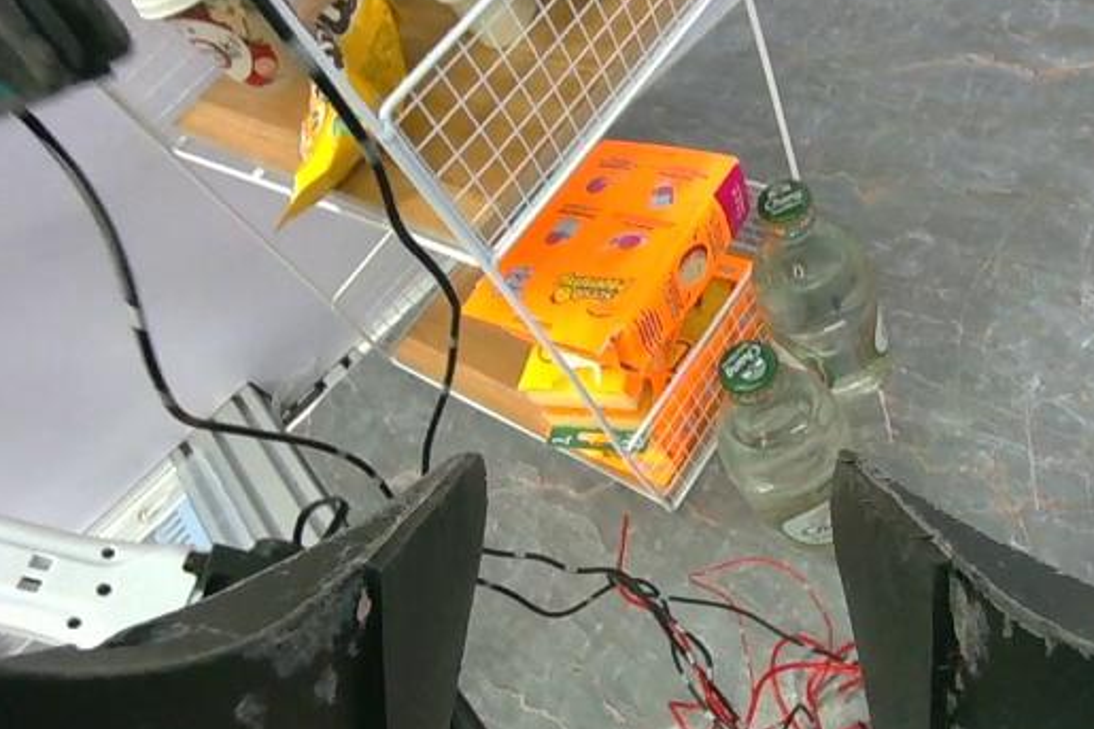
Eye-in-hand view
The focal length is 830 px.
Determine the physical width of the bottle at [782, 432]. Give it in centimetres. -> roughly 6.0 centimetres
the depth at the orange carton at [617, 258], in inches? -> roughly 17.7 inches
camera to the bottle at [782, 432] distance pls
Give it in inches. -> roughly 15.1 inches
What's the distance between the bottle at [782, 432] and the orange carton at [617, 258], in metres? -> roughly 0.136 metres
